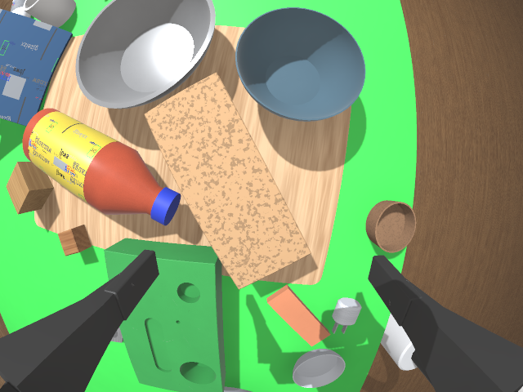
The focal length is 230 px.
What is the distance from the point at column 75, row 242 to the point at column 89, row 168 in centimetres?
10.5
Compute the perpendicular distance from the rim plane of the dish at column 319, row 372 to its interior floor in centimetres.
1.6
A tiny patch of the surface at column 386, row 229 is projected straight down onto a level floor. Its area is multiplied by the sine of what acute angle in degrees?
90
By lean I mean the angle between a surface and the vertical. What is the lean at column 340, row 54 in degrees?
26
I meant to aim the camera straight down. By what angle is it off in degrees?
6
